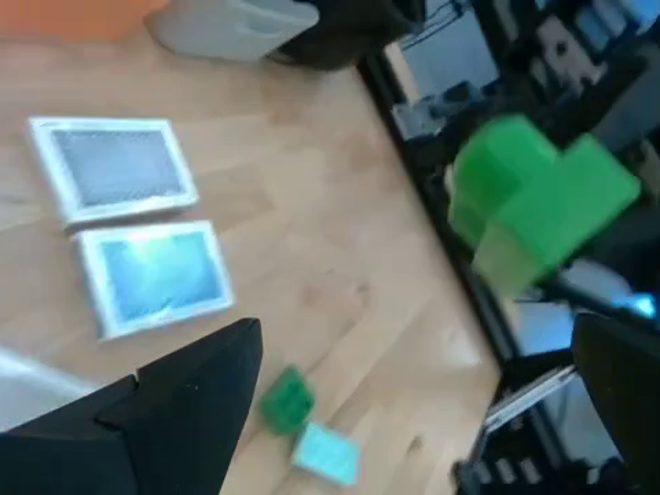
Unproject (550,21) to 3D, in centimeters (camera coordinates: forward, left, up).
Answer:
(19.5, -10.1, 10.4)

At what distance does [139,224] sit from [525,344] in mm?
644

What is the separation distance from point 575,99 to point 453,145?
0.455 meters

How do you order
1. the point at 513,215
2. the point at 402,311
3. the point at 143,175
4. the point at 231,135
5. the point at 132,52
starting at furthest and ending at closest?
the point at 402,311 → the point at 231,135 → the point at 132,52 → the point at 143,175 → the point at 513,215

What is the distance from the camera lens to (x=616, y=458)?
2.249ft

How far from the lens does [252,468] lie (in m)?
0.323

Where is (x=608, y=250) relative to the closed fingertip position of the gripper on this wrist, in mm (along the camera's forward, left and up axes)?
(31, -71, 19)

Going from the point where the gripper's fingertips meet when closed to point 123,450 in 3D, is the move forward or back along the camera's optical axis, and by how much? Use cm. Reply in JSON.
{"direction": "back", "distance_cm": 4.7}

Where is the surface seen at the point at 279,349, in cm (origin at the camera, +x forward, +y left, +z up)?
(37.6, 4.1, -8.5)

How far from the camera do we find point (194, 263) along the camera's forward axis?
1.058 feet

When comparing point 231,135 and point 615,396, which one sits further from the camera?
point 231,135

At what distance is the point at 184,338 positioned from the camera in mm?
319

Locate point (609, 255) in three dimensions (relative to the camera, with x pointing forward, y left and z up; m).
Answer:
(0.143, -0.096, -0.003)

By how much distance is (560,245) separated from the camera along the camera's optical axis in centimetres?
10.0

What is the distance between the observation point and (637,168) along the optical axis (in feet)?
0.575

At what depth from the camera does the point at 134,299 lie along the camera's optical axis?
284 mm

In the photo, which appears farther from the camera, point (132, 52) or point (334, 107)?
point (334, 107)

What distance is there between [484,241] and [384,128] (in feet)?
1.793

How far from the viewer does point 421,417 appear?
0.490 meters

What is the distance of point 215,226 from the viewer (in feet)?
1.210

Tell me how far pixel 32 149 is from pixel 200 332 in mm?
155

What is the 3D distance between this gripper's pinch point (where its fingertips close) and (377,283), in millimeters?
402

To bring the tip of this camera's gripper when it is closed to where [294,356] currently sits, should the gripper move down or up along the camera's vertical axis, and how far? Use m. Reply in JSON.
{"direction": "down", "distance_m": 0.073}

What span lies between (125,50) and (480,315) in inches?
22.07

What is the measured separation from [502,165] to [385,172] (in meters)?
0.498

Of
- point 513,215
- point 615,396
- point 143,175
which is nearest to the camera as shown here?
point 615,396

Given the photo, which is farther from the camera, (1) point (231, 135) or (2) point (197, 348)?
(1) point (231, 135)
